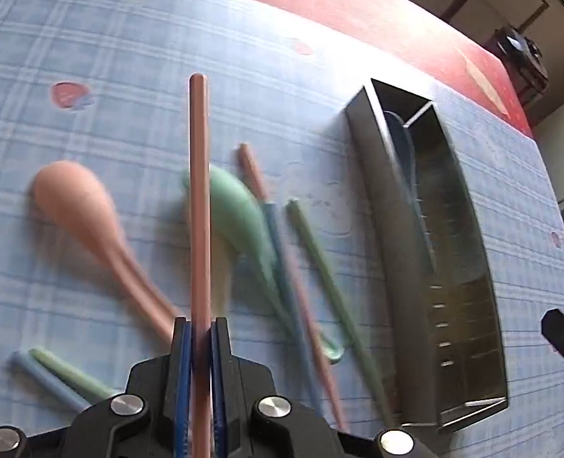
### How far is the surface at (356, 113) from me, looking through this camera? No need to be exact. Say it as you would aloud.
three hundred thirty-two millimetres

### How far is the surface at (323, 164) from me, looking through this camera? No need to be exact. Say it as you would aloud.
three hundred six millimetres

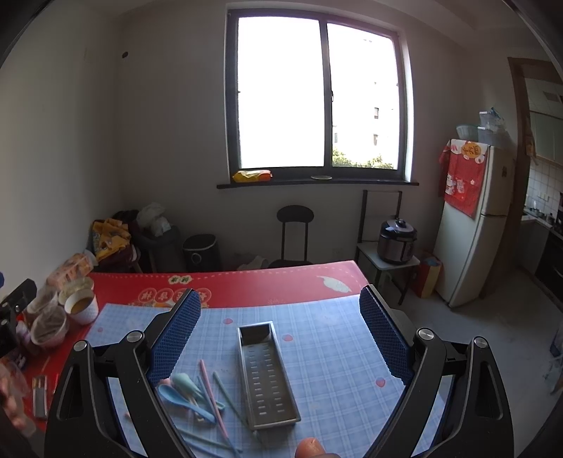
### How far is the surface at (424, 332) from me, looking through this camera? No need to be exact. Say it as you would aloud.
sixty-six millimetres

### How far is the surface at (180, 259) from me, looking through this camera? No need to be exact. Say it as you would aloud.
one thousand four hundred eighty-six millimetres

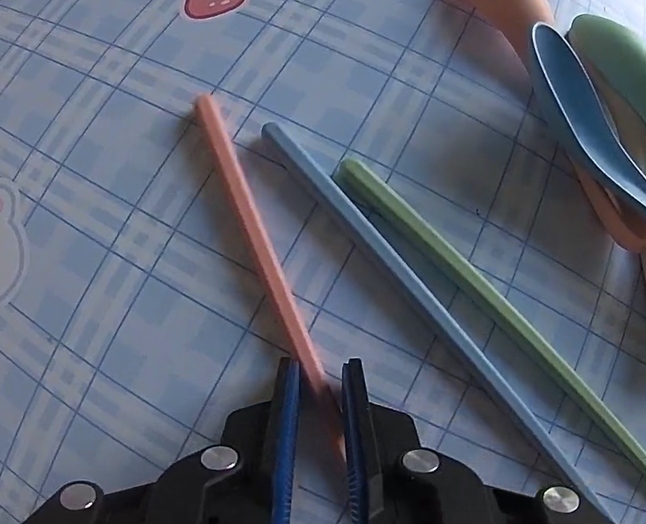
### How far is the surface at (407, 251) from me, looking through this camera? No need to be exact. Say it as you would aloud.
one hundred forty-one millimetres

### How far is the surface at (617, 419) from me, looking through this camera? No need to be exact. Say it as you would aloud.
one hundred thirty-two millimetres

